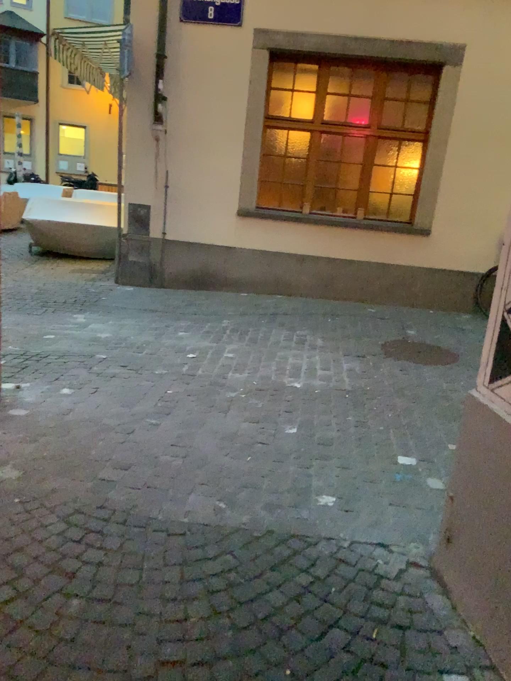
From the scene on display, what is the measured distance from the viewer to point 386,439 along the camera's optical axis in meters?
3.31

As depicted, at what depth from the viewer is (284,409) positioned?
3.68 metres

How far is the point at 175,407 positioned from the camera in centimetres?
359

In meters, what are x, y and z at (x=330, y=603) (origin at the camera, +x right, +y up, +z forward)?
(0.26, -0.92, 1.93)

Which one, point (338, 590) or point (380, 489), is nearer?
point (338, 590)

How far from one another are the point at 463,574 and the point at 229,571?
81 cm

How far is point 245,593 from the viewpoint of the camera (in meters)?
1.95

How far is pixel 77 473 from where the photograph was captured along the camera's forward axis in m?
2.62

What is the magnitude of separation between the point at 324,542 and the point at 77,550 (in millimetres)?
955

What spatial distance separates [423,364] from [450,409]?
3.43 feet

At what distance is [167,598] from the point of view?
189cm

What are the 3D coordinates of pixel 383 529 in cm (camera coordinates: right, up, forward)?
(54, -83, 238)

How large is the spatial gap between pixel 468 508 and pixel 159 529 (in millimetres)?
1178

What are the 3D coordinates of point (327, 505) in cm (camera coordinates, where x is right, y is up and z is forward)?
(33, -78, 255)

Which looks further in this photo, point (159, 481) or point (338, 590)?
point (159, 481)

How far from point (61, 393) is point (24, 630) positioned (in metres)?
2.07

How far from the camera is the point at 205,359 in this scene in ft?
15.3

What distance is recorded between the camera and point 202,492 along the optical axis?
2.59 metres

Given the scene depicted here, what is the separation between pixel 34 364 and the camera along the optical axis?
13.7 ft

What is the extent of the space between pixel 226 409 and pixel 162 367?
95 centimetres
